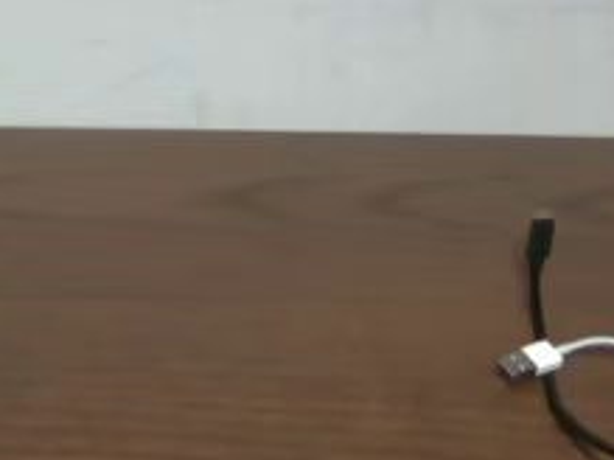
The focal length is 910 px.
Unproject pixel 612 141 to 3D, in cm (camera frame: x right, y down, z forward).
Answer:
(20.9, -6.0, 61.8)

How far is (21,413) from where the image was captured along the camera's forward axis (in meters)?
0.36

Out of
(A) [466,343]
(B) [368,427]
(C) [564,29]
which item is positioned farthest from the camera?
(C) [564,29]

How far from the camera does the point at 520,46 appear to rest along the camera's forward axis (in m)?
0.59

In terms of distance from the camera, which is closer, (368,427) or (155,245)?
(368,427)

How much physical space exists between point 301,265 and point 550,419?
15.7 cm

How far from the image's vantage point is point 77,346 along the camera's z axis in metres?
0.41

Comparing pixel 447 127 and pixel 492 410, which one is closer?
pixel 492 410

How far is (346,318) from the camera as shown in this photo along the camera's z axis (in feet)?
1.41

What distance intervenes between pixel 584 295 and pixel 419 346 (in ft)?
0.32

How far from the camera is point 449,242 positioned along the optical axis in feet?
1.62

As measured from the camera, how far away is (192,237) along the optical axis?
1.621 feet

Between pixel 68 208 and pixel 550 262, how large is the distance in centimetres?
26.7

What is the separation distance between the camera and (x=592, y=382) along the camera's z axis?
387 mm

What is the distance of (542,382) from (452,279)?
0.290 ft

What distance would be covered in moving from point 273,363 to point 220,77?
0.26m

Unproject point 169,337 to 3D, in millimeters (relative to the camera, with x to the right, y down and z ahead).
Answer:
(-62, 49, 412)

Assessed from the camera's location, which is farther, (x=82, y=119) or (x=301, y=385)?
(x=82, y=119)

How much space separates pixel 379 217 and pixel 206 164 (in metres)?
0.12

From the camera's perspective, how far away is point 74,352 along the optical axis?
0.40 m

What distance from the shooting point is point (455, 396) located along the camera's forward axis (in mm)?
379

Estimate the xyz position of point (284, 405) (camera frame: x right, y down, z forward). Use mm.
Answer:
(-9, 72, 372)

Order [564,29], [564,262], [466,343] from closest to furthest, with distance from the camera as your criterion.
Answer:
[466,343] < [564,262] < [564,29]
